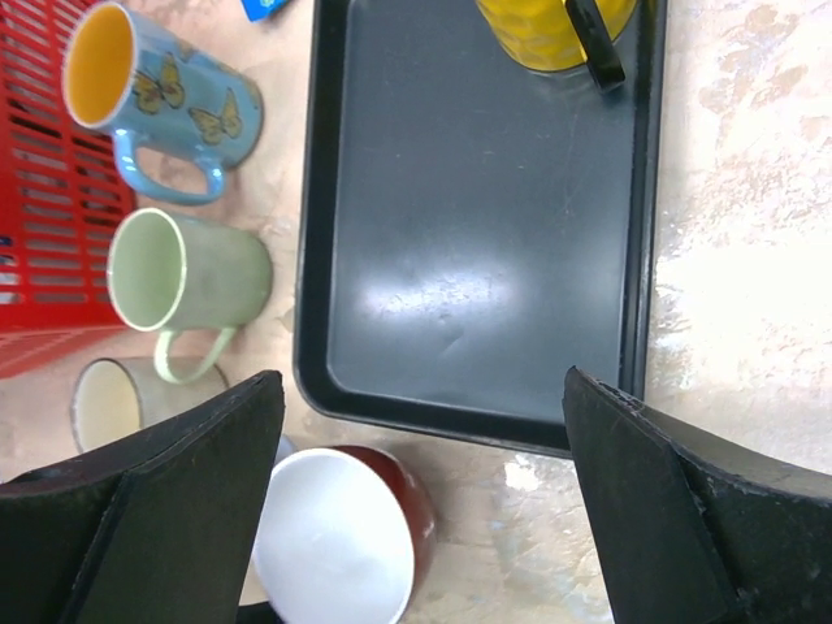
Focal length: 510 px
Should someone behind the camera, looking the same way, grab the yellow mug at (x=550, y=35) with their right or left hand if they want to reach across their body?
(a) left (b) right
(a)

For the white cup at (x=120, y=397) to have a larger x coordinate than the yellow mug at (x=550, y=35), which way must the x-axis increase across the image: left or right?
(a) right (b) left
(b)

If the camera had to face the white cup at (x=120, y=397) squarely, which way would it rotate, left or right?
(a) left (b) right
(a)

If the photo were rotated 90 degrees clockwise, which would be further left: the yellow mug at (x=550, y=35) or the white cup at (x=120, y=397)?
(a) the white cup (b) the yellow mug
(a)

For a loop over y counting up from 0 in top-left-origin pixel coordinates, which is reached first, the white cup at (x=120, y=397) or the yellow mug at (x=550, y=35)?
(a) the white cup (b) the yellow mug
(b)

